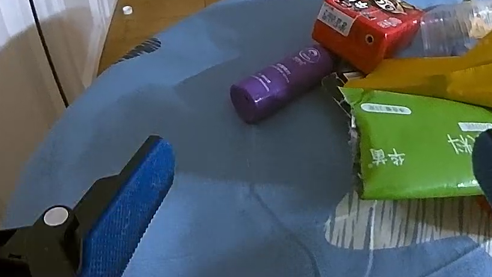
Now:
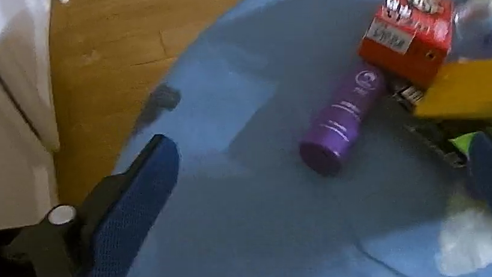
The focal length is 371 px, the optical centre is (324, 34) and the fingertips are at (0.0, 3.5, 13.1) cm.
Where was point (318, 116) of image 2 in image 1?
[255, 72]
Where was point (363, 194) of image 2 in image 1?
[277, 147]
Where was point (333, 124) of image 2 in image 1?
[262, 77]
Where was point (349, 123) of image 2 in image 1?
[276, 79]
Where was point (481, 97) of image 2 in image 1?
[404, 75]
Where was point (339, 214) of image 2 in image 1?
[247, 156]
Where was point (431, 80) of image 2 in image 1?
[371, 65]
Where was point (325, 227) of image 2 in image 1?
[230, 164]
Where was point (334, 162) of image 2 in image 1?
[252, 108]
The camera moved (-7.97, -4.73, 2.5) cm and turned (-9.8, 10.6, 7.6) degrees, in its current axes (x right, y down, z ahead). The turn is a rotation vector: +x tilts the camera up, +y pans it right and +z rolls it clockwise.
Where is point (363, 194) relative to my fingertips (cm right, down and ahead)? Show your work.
Same point in image 1: (277, 147)
Lens distortion: large, but it mostly cancels out here
With the camera's turn undone = (277, 147) rotated by (9.8, -10.6, -7.6) degrees = (220, 93)
Disparity in x = 220 - 363 = -143 px
Pixels from centre = 220 - 324 = -104 px
Depth = (focal length · move right - pixels from centre · move ahead) / disparity = (371 · (-7.97) - (-104) · 2.5) / (-143) = (-2956.87 - (-260)) / (-143) = -2696.87 / (-143) = 18.9 cm
Right of the camera ≈ 2.1 cm
Down from the camera ≈ 8.7 cm
From the fingertips = (right, down, depth) - fingertips = (2.1, 8.7, 18.9) - (0.0, 3.5, 13.1) = (2.1, 5.2, 5.8) cm
Is that point where the fingertips would close? no
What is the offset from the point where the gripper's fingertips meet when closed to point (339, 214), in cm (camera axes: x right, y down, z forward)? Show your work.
Same point in image 1: (247, 156)
Lens distortion: large, but it mostly cancels out here
With the camera's turn undone = (247, 156) rotated by (9.8, -10.6, -7.6) degrees = (190, 107)
Disparity in x = 190 - 339 = -149 px
Pixels from centre = 190 - 324 = -134 px
Depth = (focal length · move right - pixels from centre · move ahead) / disparity = (371 · (-7.97) - (-134) · 2.5) / (-149) = (-2956.87 - (-335)) / (-149) = -2621.87 / (-149) = 17.6 cm
Right of the camera ≈ 0.7 cm
Down from the camera ≈ 9.3 cm
From the fingertips = (right, down, depth) - fingertips = (0.7, 9.3, 17.6) - (0.0, 3.5, 13.1) = (0.7, 5.8, 4.5) cm
Is that point where the fingertips would close? no
